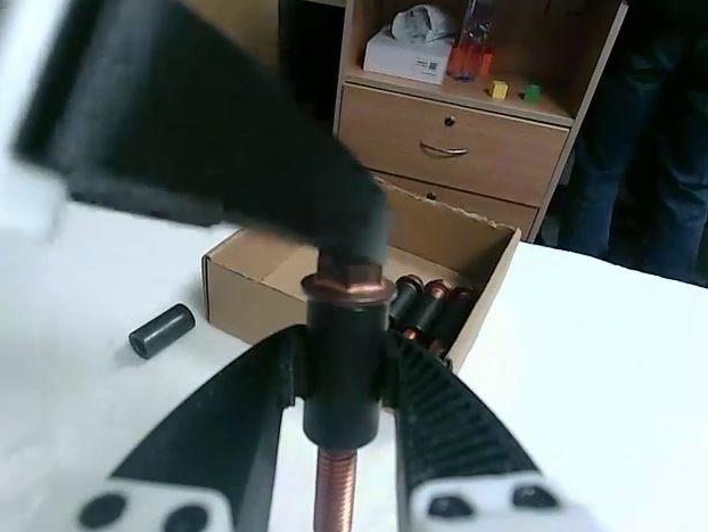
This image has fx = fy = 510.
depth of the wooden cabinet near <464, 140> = 113.0 cm.
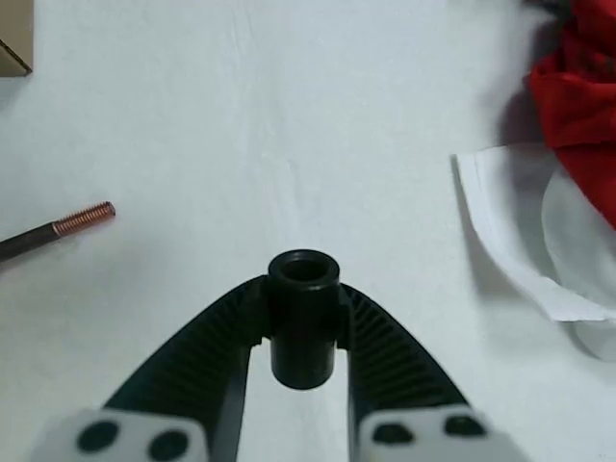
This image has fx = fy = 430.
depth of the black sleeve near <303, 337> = 12.4 cm.
